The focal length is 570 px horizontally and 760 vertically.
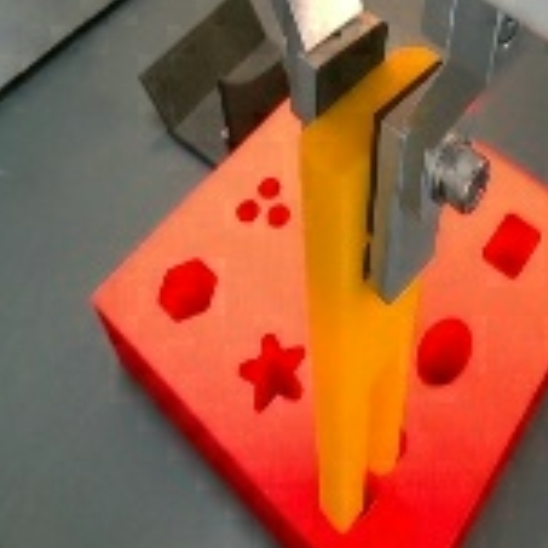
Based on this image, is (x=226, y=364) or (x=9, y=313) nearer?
(x=226, y=364)

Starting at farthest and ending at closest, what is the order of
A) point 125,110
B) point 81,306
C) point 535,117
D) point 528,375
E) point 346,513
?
point 125,110, point 535,117, point 81,306, point 528,375, point 346,513

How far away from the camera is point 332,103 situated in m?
0.128

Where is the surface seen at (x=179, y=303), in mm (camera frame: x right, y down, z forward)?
(-58, 14, 364)

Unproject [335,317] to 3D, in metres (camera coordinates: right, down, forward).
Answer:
(0.017, 0.009, 0.152)

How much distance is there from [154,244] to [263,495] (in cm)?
14.5

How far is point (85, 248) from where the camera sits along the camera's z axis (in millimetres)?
440

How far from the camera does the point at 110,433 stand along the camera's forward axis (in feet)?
1.180

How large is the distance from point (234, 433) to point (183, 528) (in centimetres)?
6.4

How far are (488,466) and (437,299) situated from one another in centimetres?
8.1

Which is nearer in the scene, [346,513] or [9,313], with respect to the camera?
[346,513]

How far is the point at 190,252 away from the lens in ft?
1.179

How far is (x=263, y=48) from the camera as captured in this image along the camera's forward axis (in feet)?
1.731

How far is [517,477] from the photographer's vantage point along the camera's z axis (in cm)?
31.3

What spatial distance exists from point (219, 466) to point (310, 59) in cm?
23.6

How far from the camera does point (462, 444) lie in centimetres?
27.6

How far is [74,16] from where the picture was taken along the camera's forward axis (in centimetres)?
57.2

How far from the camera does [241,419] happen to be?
0.299 m

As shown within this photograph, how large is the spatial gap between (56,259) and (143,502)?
0.171 meters

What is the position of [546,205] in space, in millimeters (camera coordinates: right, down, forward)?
(172, -33, 347)

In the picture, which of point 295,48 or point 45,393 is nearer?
point 295,48

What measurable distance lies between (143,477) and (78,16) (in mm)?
373

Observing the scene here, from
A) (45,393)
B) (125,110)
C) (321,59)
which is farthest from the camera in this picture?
(125,110)
